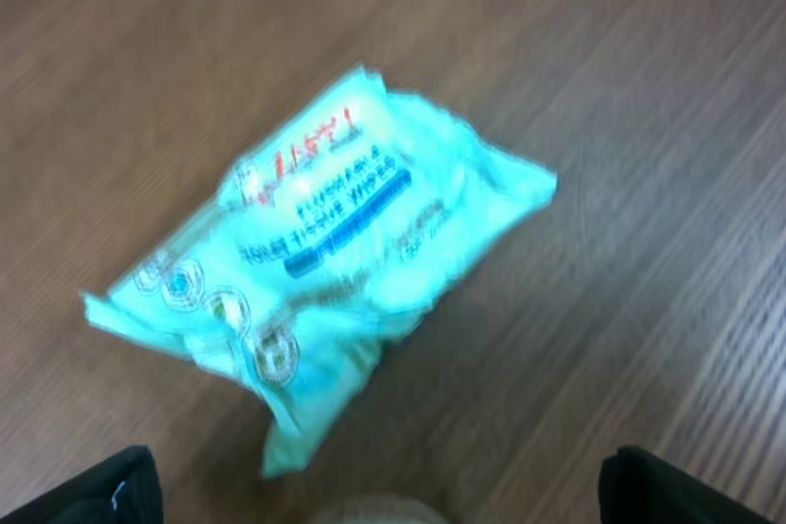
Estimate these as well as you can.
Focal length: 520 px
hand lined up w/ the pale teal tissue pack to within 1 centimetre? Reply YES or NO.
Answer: NO.
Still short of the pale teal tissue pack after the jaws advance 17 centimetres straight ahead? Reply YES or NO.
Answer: NO.
